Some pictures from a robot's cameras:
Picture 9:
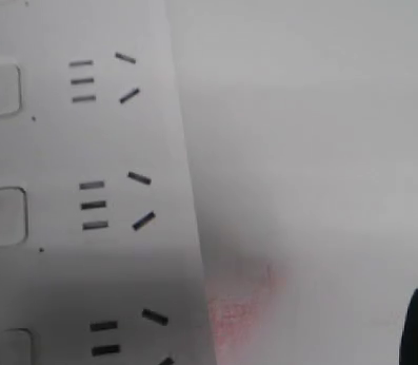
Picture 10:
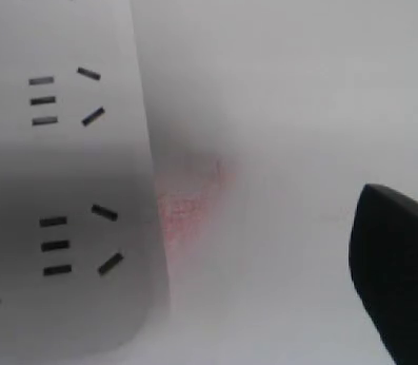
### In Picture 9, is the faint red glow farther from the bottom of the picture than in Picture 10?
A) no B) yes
A) no

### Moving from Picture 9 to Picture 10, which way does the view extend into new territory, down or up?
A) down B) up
A) down

